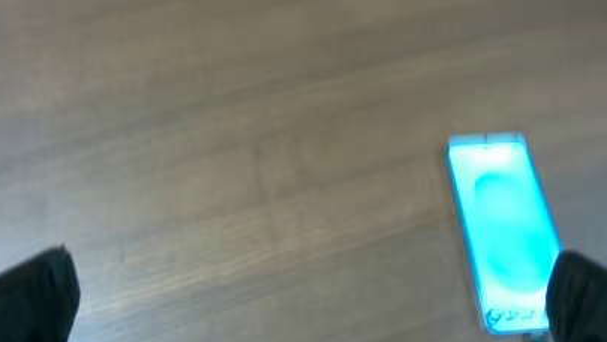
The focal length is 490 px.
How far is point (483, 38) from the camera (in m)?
0.476
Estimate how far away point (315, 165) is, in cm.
39.5
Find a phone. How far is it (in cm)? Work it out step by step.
Location: (514, 248)
Endpoints: (489, 135), (531, 330)
Size in pixels = √((531 − 489)² + (330 − 135)²) = 199 px
True size ≈ 15.3 cm
Depth = focal length × true size / size in pixels = 490 × 15.3 / 199 = 37.7 cm
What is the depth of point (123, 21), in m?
0.463
